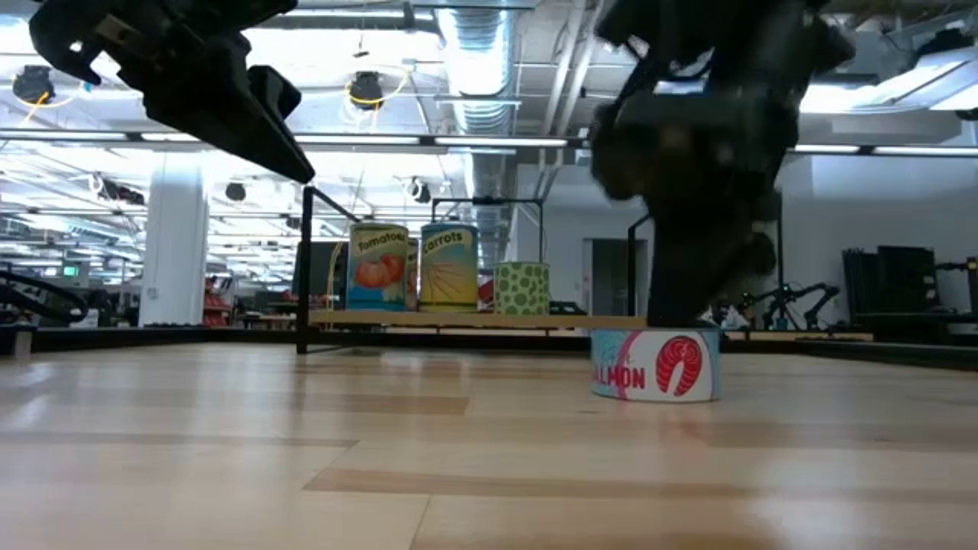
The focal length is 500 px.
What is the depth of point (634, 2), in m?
0.28
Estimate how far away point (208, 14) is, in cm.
28.9
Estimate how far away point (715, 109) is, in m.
0.21
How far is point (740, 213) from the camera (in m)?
0.25
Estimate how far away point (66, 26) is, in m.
0.21
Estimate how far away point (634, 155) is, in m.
0.31
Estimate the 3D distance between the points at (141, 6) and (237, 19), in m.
0.07
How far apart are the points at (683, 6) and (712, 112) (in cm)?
10.8
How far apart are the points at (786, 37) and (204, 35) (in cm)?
31.6
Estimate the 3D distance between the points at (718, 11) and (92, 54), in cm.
32.3
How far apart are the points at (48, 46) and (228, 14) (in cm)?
11.7
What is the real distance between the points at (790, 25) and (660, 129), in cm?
10.5
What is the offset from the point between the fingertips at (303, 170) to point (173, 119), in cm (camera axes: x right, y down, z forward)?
-5.9, -2.1, -3.2
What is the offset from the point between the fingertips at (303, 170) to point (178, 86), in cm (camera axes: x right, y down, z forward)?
-5.1, -3.6, -4.0
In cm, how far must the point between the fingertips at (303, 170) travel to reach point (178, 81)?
7.5
